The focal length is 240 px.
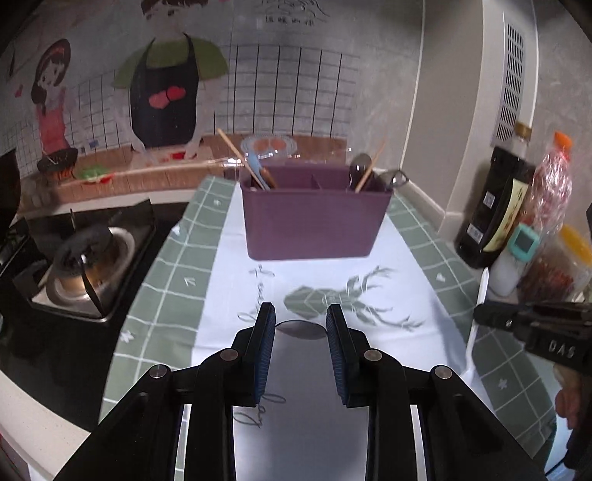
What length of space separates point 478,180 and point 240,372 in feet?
1.56

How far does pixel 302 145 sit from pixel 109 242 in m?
0.41

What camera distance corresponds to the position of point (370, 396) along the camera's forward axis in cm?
6.2

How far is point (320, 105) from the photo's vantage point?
42.9 cm

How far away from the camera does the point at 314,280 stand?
295mm

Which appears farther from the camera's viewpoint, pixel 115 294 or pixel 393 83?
pixel 393 83

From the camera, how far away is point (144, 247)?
30.4 cm

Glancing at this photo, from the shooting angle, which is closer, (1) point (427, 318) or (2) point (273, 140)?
(1) point (427, 318)

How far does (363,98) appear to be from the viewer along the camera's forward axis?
0.42 metres

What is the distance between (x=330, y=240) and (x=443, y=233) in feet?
0.79

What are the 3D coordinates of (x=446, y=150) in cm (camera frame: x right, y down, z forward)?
(27.9, -17.1, 35.7)

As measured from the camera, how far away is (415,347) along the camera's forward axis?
0.705 ft

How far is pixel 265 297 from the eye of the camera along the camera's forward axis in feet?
0.87

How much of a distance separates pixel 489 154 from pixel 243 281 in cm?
46.7

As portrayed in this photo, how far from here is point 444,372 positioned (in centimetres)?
5.9

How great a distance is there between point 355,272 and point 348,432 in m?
0.21

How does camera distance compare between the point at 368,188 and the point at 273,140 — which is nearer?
the point at 368,188

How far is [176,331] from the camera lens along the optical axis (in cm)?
20.5

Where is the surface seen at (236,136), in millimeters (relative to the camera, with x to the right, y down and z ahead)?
(-124, -216, 450)

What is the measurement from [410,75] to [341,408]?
1.976 ft

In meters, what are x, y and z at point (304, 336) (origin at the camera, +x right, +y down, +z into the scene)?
(0.008, 0.097, 0.226)

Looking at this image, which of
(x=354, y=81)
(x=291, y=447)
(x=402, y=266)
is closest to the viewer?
(x=291, y=447)

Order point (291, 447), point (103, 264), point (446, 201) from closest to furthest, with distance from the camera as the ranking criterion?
point (291, 447) → point (103, 264) → point (446, 201)
